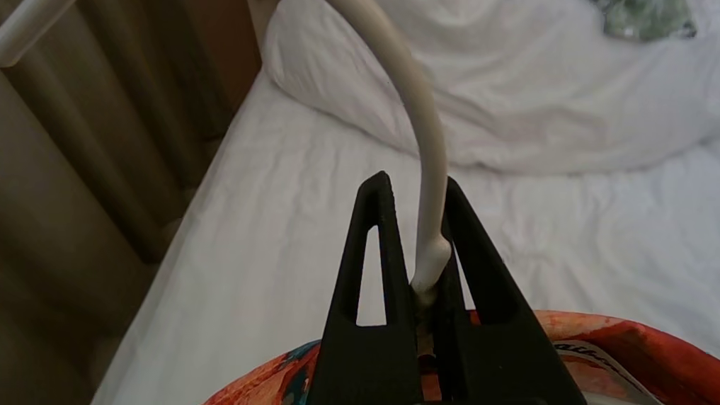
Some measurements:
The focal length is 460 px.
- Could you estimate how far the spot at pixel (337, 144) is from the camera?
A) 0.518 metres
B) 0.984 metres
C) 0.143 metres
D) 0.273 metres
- B)
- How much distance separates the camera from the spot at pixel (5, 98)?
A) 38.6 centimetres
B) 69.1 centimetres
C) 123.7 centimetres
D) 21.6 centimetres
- C)
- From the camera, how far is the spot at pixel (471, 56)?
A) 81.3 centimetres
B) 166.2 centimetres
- A)
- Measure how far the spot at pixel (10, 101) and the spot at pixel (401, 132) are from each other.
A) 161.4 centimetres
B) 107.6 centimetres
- B)
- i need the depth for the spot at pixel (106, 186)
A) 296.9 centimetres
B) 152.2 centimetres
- B)
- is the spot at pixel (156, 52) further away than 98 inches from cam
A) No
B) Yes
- A)
